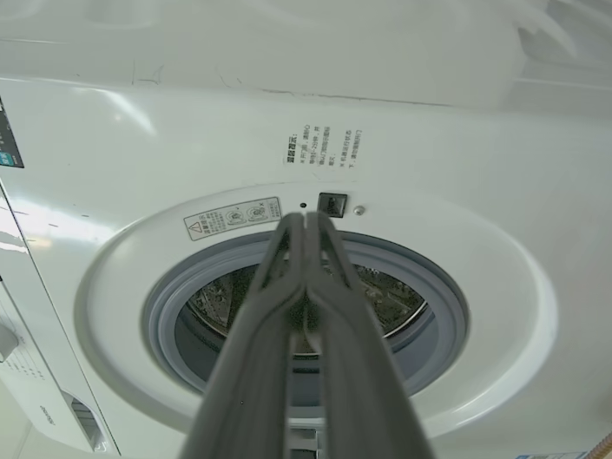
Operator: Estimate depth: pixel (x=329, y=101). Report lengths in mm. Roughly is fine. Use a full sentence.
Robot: The distance between the camera and pixel (x=329, y=101) comes out to 258 millimeters.
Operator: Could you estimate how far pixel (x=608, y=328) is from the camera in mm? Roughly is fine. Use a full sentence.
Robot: Pixel (x=608, y=328) sits 428 millimeters from the camera.
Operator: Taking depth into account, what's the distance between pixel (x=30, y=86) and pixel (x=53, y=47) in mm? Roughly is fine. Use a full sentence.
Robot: The straight-line distance between pixel (x=30, y=86) and pixel (x=53, y=47) is 42 millimeters.
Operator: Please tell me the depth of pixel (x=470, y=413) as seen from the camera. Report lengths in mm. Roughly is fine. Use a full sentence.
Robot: Looking through the camera, pixel (x=470, y=413) is about 559 millimeters away.
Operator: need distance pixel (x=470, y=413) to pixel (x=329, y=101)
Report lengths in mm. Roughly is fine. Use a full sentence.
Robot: A straight line from pixel (x=470, y=413) to pixel (x=329, y=101) would be 476 millimeters long.
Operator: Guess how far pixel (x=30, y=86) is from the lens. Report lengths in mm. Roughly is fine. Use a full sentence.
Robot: The distance between the lens and pixel (x=30, y=86) is 248 millimeters.
